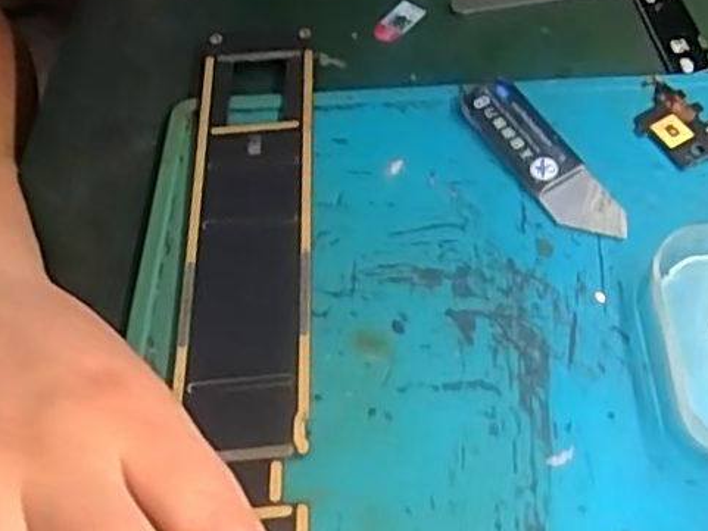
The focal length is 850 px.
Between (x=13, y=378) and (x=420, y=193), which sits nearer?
(x=13, y=378)

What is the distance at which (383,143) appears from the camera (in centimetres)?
26.7

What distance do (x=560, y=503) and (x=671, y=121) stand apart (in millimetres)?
124

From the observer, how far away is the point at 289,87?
28.3cm

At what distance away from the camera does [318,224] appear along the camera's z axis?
25.4cm

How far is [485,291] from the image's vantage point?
0.233m

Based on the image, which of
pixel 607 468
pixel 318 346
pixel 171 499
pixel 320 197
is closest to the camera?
pixel 171 499

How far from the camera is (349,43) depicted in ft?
0.962

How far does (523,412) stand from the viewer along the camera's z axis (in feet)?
0.702

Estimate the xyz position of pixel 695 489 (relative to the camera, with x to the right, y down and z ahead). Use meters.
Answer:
(0.082, 0.054, 0.196)

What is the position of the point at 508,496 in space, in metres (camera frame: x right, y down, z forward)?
(0.038, 0.056, 0.203)

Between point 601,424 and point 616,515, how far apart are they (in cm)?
2.3

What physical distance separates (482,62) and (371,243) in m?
0.078

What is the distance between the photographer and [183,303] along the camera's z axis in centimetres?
24.4

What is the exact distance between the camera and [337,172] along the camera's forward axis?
0.861 feet

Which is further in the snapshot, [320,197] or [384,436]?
[320,197]

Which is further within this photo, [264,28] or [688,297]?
[264,28]

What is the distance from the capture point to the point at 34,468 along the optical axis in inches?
6.81

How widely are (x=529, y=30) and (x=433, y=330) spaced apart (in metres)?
0.119

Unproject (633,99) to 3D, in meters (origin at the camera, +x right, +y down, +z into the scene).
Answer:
(0.088, -0.053, 0.259)

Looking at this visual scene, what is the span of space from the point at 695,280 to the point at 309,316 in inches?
4.19

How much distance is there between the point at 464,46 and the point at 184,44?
96mm

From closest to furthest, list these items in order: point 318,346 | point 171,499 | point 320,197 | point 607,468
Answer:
point 171,499, point 607,468, point 318,346, point 320,197
